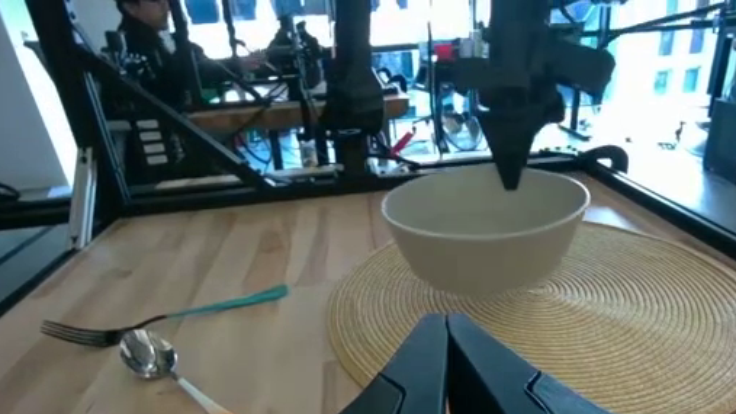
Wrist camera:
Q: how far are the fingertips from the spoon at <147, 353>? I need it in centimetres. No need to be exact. 34
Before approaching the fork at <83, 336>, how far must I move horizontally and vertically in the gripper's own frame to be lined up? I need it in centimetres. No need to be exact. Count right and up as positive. (-30, -15)
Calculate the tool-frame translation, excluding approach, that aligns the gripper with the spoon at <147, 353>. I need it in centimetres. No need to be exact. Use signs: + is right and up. (-22, -14)
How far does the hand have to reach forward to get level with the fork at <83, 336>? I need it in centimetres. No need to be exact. 27
